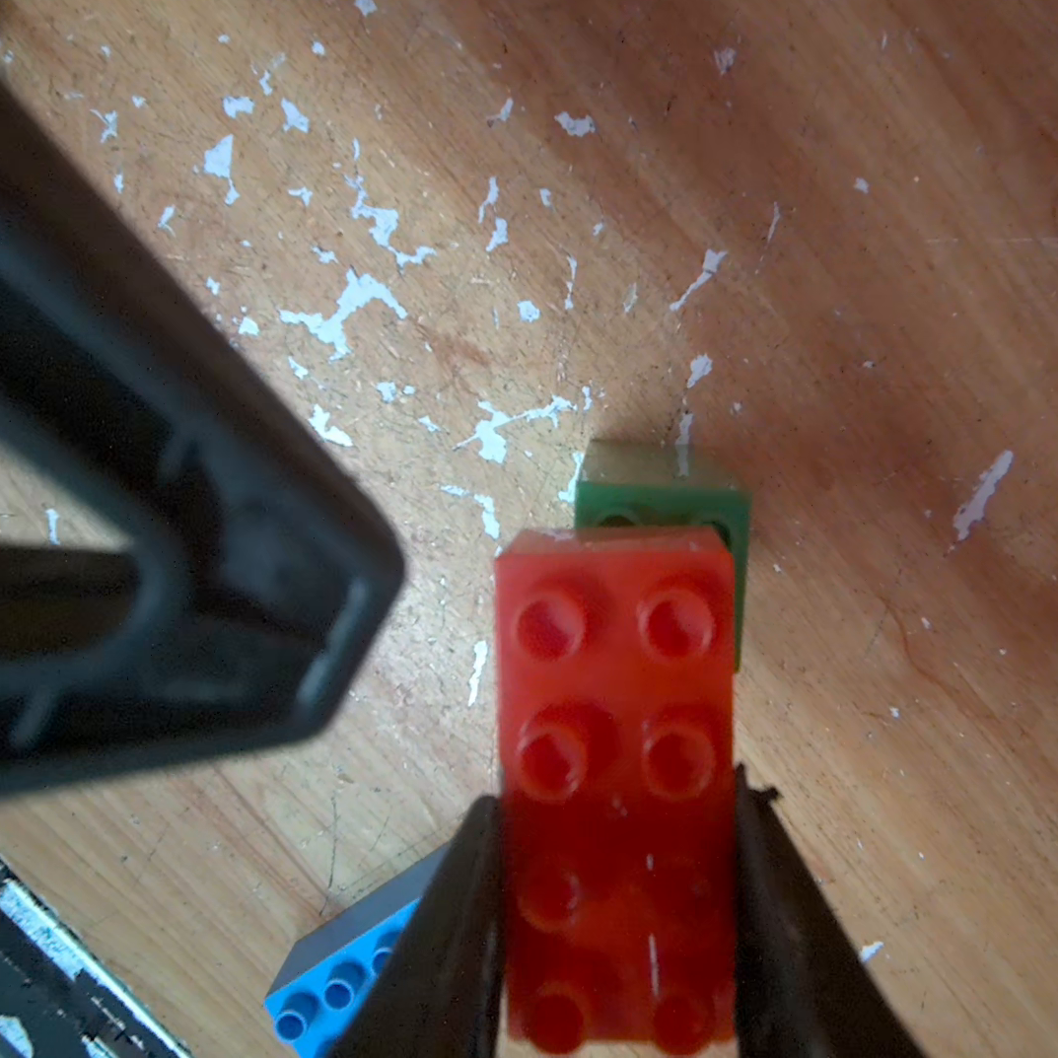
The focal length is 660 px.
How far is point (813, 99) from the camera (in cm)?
18.3
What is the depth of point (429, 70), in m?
0.182
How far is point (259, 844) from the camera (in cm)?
20.1
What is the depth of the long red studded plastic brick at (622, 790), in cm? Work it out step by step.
Physical span: about 2.9 cm
Opposite edges: (503, 790), (733, 790)
Apparent span = 733 - 503 = 230 px
Depth = focal length * physical span / apparent span = 660 * 2.9 / 230 = 8.3 cm
